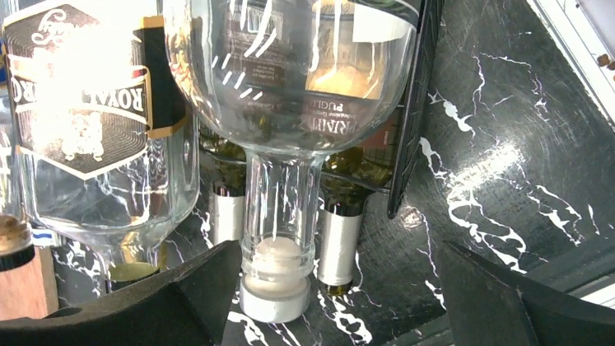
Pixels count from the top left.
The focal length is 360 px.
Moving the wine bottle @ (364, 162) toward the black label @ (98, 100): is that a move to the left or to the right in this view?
Left

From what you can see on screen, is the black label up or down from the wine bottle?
Up

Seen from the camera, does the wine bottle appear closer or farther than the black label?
Farther

